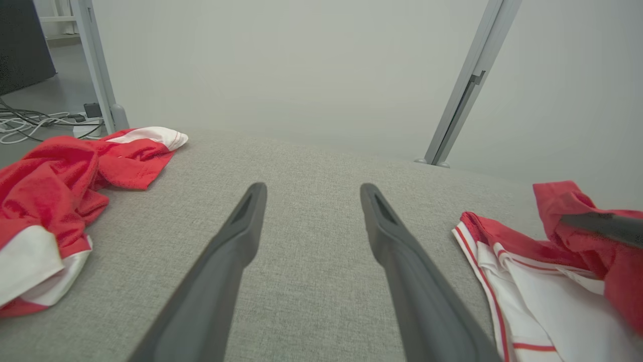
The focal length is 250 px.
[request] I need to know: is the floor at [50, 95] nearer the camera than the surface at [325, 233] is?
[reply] No
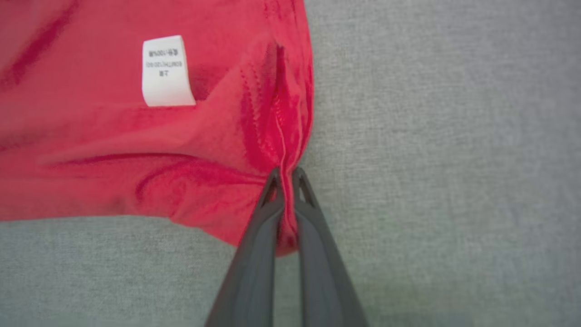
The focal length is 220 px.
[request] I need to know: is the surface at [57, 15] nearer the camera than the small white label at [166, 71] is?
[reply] No
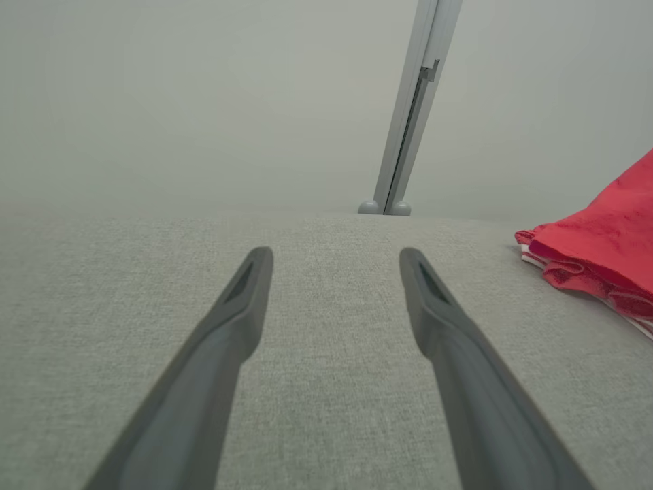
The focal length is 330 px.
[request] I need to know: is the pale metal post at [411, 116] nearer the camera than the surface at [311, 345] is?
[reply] No
